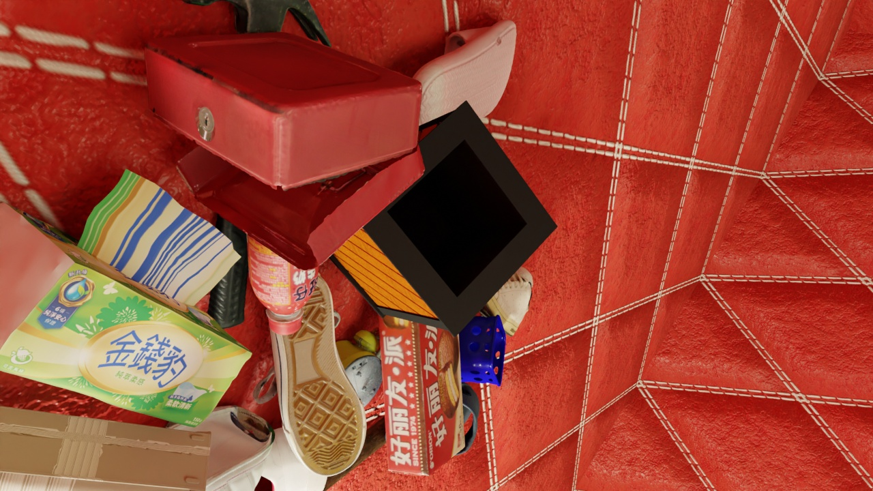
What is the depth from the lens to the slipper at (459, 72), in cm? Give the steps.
Opposite edges: (481, 27), (481, 119)
Real size across the view ≈ 10.2 cm
Size in pixels = 119 − 27 = 92 px
Focal length ≈ 630 px
Depth = focal length × real size ÷ size in pixels = 630 × 10.2 ÷ 92 = 69.8 cm
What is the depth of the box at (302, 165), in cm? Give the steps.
Opposite edges: (148, 97), (422, 97)
Real size across the view ≈ 18.8 cm
Size in pixels = 422 − 148 = 274 px
Depth = focal length × real size ÷ size in pixels = 630 × 18.8 ÷ 274 = 43.2 cm
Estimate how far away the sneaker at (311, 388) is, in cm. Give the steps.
Opposite edges: (303, 307), (349, 467)
Real size across the view ≈ 18.1 cm
Size in pixels = √((349 − 303)² + (467 − 307)²) = 166 px
Depth = focal length × real size ÷ size in pixels = 630 × 18.1 ÷ 166 = 68.7 cm
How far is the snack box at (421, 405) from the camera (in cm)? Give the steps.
Opposite edges: (417, 323), (426, 475)
Real size across the view ≈ 19.7 cm
Size in pixels = √((426 − 417)² + (475 − 323)²) = 152 px
Depth = focal length × real size ÷ size in pixels = 630 × 19.7 ÷ 152 = 81.7 cm
